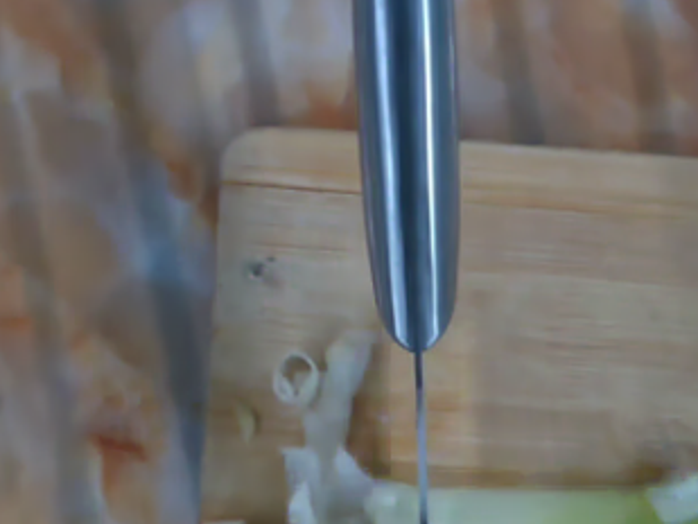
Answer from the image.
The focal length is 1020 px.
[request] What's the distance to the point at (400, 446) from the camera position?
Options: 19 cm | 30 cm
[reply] 30 cm
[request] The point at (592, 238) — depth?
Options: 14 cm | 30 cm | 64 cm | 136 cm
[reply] 30 cm
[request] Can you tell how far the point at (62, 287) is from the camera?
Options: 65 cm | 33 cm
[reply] 33 cm
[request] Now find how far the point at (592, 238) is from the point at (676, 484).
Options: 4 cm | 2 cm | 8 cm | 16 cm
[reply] 8 cm
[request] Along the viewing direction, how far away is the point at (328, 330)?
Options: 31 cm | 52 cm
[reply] 31 cm
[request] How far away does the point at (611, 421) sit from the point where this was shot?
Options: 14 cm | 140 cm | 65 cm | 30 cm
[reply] 30 cm
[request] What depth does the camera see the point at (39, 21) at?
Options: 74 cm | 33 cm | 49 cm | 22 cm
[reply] 33 cm
